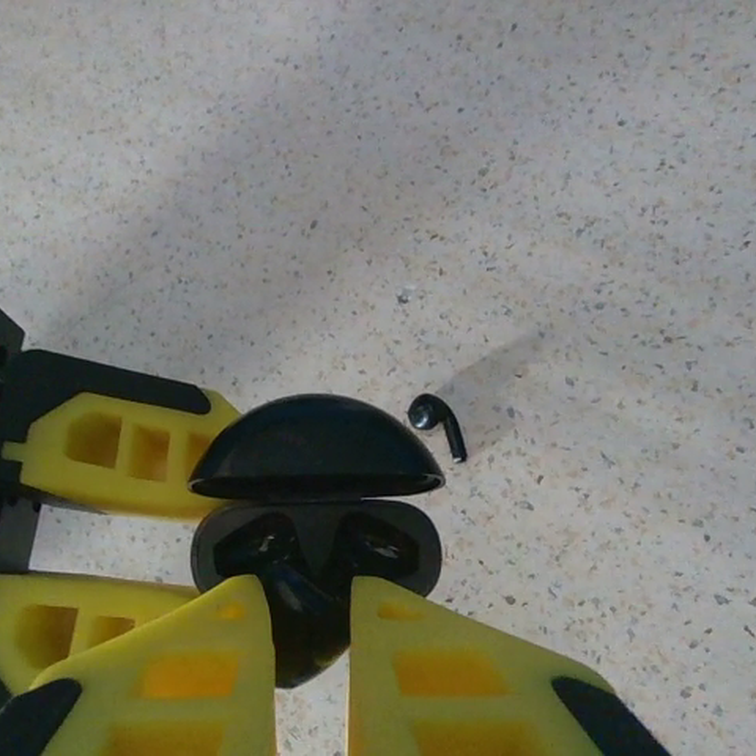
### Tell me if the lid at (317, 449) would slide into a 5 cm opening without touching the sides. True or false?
true

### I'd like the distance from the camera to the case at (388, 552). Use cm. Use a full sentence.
In this image, the depth of the case at (388, 552) is roughly 11.7 cm.

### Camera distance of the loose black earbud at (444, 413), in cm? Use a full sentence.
From the lens, the loose black earbud at (444, 413) is about 25.9 cm away.

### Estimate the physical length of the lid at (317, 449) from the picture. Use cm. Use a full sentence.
The overall length of the lid at (317, 449) works out to 3.9 cm.

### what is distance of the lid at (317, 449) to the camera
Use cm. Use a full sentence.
The lid at (317, 449) sits 10.8 cm from the camera.

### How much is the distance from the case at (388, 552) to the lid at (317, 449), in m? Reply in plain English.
Straight-line distance, the case at (388, 552) to the lid at (317, 449): 0.027 m.

